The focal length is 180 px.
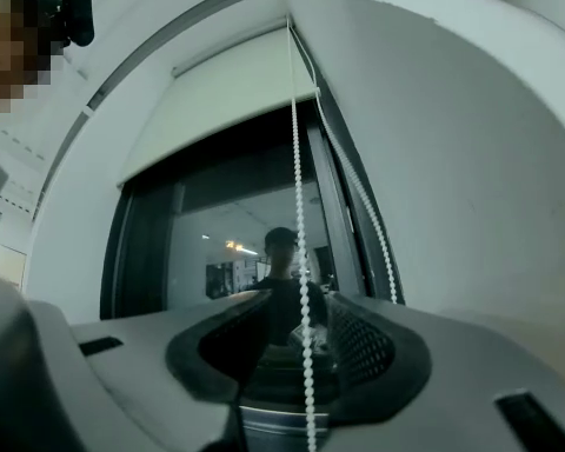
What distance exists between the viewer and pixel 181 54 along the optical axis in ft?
2.33

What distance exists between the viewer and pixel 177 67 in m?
0.77

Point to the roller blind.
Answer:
(238, 93)

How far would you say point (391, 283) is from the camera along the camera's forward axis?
0.21m

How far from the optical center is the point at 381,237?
22.2 cm

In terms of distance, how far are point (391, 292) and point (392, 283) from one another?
1.3 centimetres

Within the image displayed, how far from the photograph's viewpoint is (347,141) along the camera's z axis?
0.29m

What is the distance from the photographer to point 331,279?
27.8 centimetres

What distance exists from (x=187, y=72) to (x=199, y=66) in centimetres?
9.9

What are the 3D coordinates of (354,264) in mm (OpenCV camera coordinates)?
(110, 61, 261)

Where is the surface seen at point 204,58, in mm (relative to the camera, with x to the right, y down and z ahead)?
(-478, -938, 716)

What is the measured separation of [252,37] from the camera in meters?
0.64

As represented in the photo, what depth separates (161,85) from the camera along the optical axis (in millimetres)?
741

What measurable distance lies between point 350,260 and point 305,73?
0.49 metres

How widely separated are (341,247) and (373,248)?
2.22 inches
